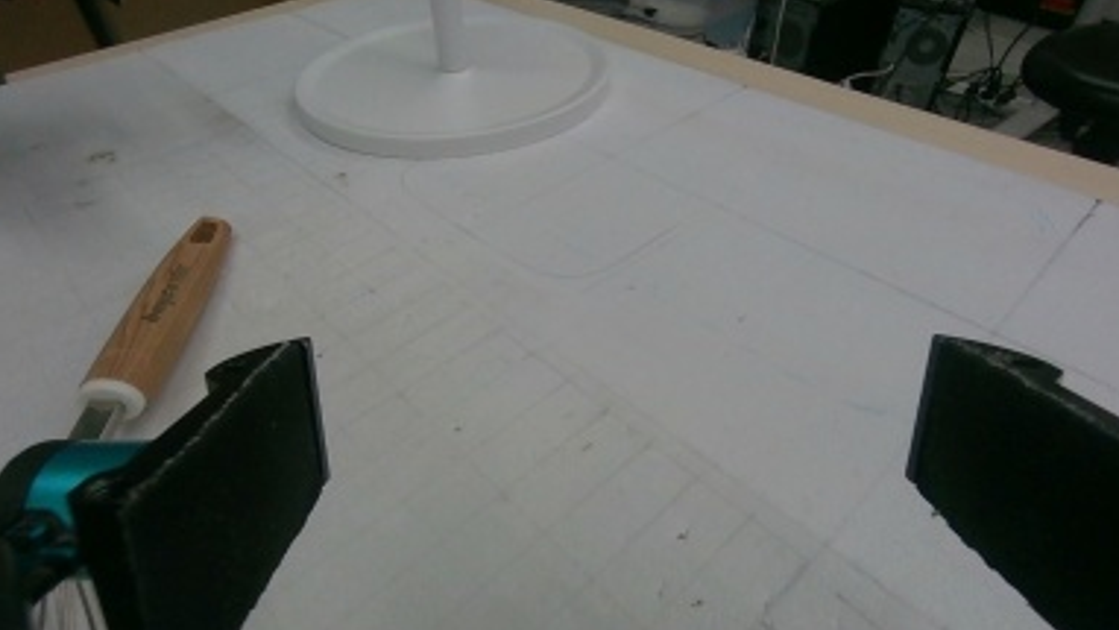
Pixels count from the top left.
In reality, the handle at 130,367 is 2 cm wide.
